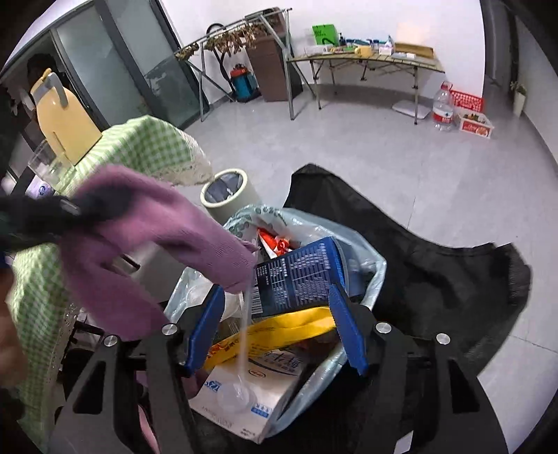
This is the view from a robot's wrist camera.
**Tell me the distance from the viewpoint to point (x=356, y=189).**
997 millimetres

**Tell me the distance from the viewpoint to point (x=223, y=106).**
2325 millimetres

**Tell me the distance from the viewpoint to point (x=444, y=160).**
939 millimetres

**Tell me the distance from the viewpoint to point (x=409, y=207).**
854 millimetres

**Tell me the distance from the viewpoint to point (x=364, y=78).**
1417 millimetres

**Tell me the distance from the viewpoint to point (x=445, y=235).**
726 millimetres

